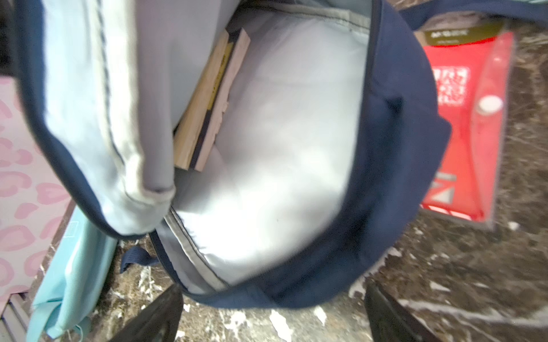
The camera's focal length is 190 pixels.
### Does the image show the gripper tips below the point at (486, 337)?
no

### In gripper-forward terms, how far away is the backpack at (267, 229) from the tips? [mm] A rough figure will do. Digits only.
43

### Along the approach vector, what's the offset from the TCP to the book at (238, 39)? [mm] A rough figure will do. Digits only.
153

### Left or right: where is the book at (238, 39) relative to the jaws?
left

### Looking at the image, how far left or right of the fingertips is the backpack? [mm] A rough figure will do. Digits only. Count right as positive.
-4

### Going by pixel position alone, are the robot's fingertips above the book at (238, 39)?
no

